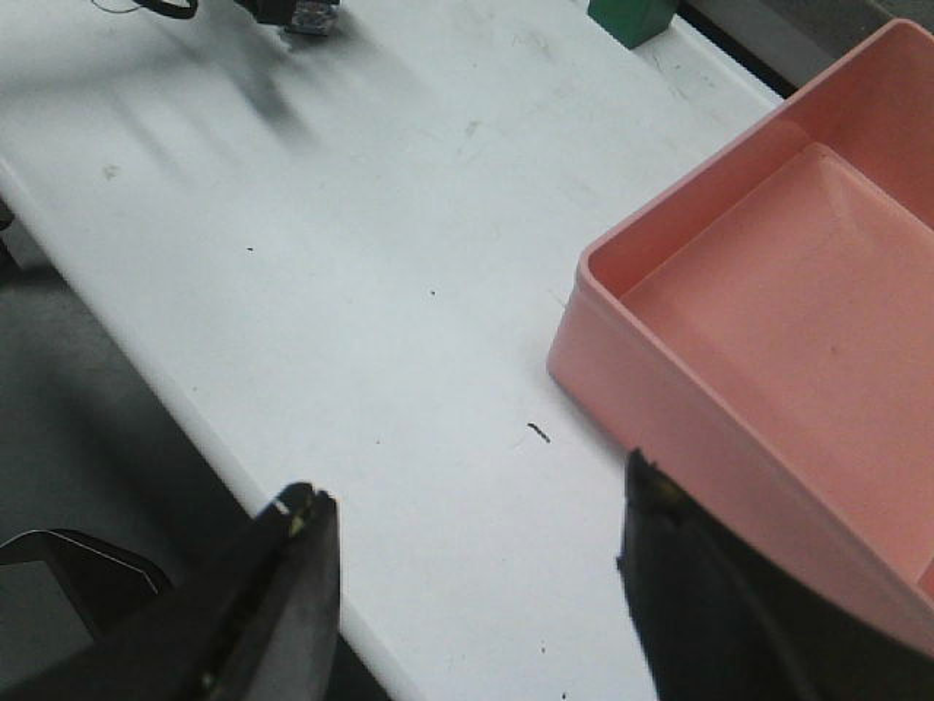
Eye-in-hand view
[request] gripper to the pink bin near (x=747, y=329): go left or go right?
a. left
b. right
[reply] b
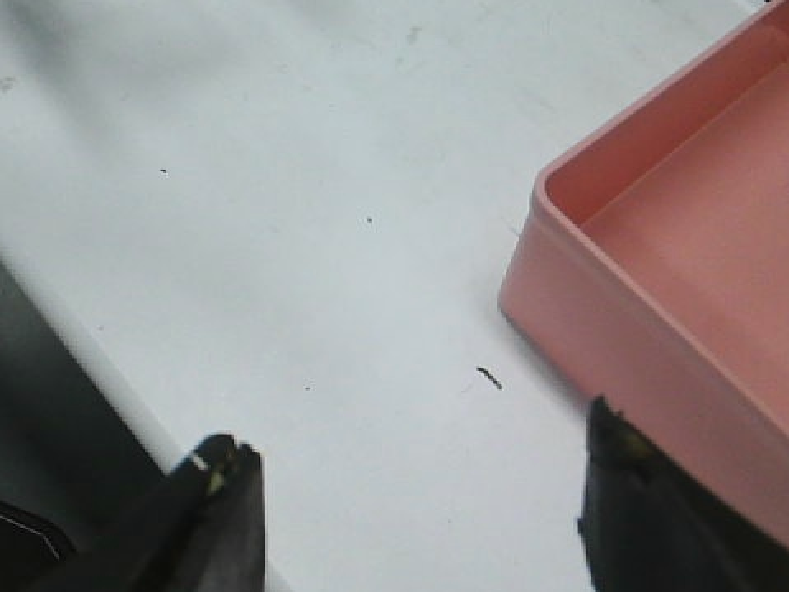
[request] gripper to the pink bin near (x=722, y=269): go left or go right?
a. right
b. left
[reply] a
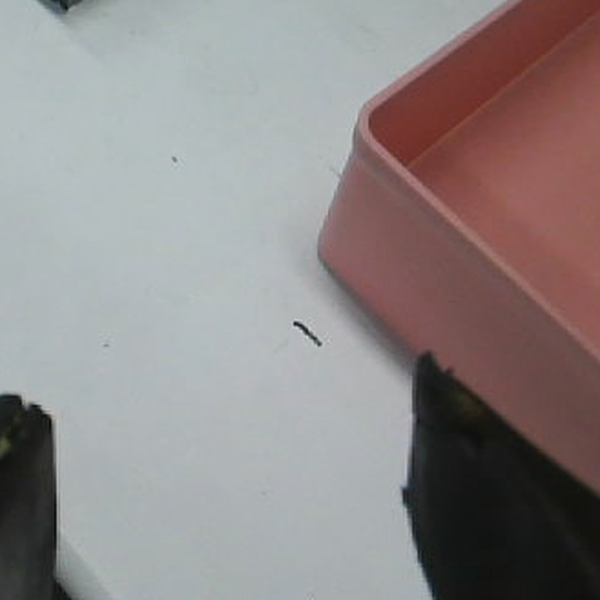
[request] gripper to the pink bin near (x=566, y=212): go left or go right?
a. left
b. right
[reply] b
